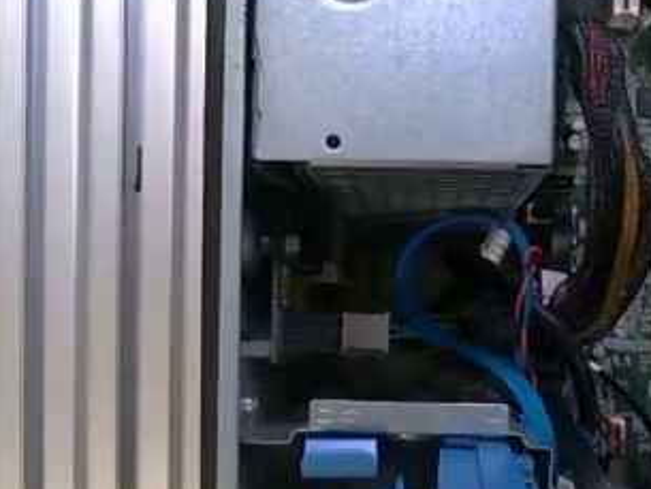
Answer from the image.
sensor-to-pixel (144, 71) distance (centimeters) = 36
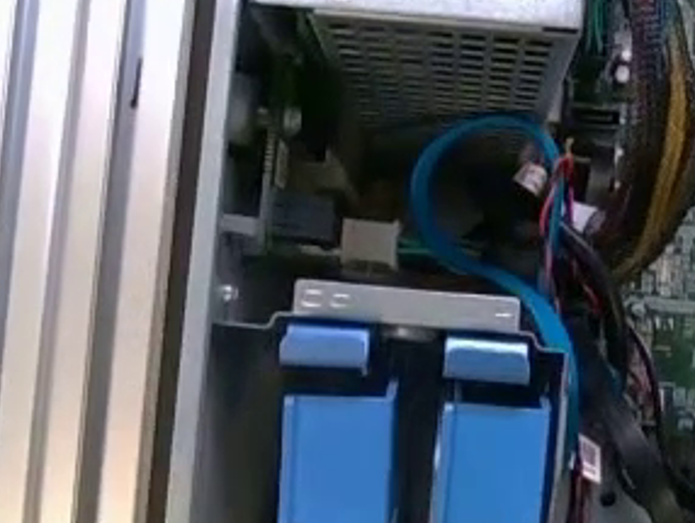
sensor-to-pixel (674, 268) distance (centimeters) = 31
